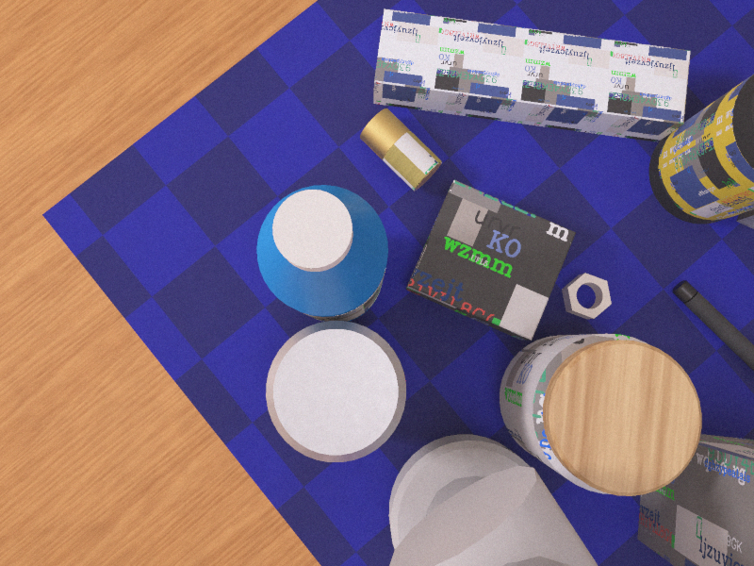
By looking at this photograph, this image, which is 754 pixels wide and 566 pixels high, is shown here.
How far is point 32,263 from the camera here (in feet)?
3.820

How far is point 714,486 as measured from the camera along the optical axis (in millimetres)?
337

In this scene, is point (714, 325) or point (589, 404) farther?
point (714, 325)

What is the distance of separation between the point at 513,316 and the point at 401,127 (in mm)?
138

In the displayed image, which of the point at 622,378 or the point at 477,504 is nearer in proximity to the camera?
the point at 477,504

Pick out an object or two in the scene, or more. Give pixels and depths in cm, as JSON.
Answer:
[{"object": "bottle", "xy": [320, 246], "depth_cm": 24.9}, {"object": "battery", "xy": [400, 149], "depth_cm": 41.6}]

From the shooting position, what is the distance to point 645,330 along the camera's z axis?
1.421 feet

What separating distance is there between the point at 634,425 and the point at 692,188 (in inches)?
6.39

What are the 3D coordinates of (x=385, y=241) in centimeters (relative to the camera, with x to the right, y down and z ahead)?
(0.4, -1.9, 30.4)

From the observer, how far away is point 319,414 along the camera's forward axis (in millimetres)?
305

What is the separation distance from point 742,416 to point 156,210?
0.405 metres

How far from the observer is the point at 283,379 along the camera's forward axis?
0.306m

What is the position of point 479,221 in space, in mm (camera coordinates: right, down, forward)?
(63, -38, 409)

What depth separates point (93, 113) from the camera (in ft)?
3.904

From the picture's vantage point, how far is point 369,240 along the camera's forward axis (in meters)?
0.288

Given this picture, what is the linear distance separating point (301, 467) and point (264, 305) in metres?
0.107

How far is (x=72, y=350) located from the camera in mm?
1152

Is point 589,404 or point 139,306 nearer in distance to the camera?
point 589,404
